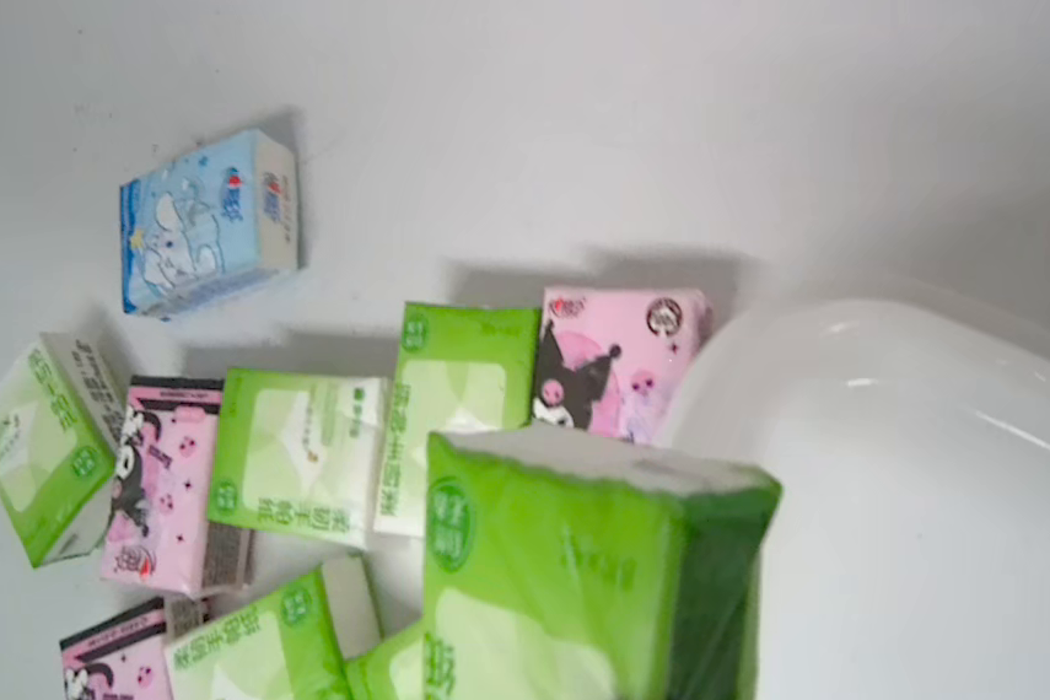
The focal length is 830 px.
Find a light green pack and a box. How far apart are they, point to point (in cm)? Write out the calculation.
Light green pack: pixel (299, 425), depth ≈ 28.2 cm
Box: pixel (209, 210), depth ≈ 31.7 cm
Offset in the image plane ≈ 8.6 cm
Depth offset = 31.7 - 28.2 = 3.5 cm
Total distance = √(offset in the image plane² + depth offset²) = √(8.6² + 3.5²) = 9.3 cm
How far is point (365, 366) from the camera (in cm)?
31.1
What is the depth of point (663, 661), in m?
0.087
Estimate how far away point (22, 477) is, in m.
0.327
